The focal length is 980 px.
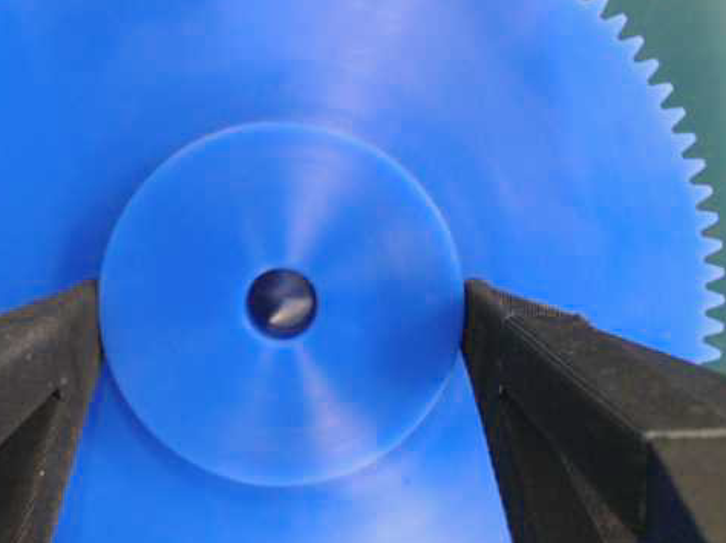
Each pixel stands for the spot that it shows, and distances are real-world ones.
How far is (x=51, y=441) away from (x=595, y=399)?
0.08m

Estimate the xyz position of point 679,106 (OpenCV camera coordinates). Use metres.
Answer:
(0.071, -0.037, 0.224)

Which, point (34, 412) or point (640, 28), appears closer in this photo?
point (34, 412)

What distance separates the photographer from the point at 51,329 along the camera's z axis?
0.14 metres

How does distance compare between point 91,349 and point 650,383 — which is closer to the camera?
point 650,383

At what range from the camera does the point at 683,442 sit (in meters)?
0.10

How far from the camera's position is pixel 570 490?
0.13 m

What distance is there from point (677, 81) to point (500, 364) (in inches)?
4.03

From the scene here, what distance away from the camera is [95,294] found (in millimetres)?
170

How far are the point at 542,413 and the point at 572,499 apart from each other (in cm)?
1.3

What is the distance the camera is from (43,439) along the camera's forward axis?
5.52 inches

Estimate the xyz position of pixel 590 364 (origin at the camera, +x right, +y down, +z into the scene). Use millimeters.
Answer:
(28, 12, 122)

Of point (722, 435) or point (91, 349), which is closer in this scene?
point (722, 435)

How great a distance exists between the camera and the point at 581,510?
133mm

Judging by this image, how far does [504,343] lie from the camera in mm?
150

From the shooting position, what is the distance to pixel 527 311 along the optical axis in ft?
0.48

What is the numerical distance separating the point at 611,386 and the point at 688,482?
0.02m
